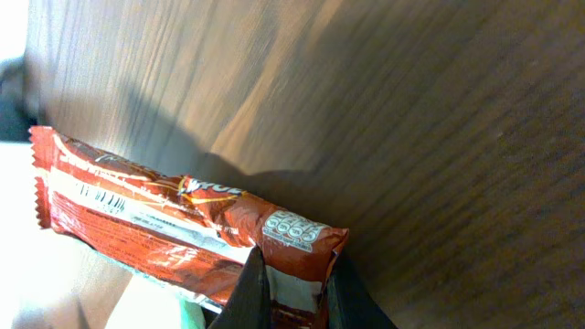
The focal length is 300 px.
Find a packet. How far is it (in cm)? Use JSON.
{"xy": [179, 227], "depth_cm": 10.7}
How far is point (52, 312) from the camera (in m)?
0.376
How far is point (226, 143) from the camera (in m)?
0.128
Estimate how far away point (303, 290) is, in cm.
7.8
